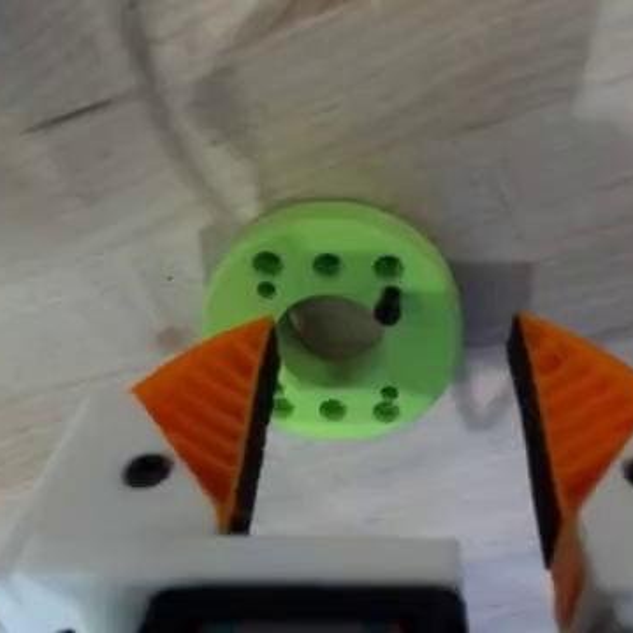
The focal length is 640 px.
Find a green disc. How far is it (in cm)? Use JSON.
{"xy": [329, 266], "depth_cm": 20.7}
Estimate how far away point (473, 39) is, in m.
0.185
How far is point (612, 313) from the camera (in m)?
0.228
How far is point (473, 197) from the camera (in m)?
0.208
